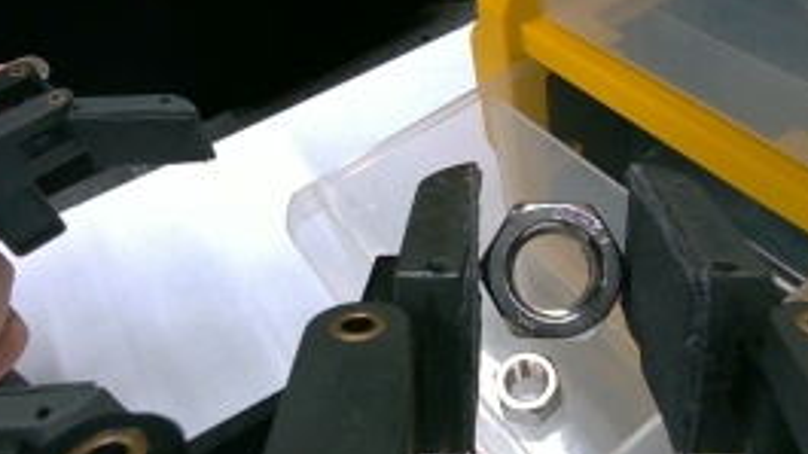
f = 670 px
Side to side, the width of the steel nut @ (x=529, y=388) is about 23 mm.
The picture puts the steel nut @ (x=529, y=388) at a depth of 254 mm.
